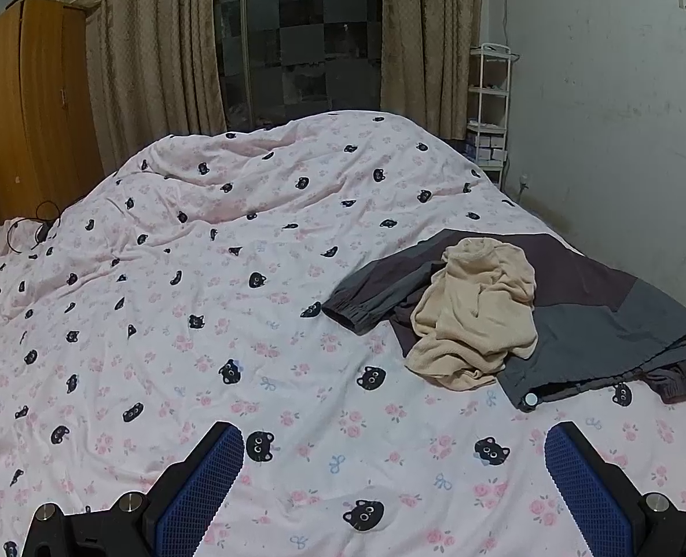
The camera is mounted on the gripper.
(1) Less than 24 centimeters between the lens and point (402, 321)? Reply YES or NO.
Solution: NO.
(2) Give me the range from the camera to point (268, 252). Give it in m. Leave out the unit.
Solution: 0.59
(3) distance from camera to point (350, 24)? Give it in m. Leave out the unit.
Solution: 1.67
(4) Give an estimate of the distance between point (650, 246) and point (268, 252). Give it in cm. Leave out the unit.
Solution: 130
